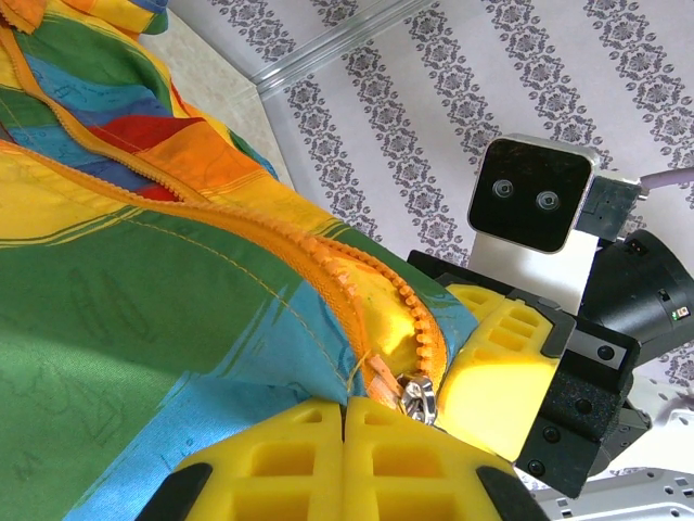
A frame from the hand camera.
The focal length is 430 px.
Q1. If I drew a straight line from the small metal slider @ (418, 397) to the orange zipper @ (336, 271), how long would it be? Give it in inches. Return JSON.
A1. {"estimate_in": 1.5}

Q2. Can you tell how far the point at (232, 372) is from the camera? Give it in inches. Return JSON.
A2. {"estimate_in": 3.5}

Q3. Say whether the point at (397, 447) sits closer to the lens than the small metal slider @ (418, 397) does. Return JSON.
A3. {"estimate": true}

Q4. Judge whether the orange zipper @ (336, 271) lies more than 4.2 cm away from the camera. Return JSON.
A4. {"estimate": true}

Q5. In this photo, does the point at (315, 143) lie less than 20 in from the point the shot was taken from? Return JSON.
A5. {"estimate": false}

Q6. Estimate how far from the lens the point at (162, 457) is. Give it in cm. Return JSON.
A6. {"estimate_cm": 8.7}

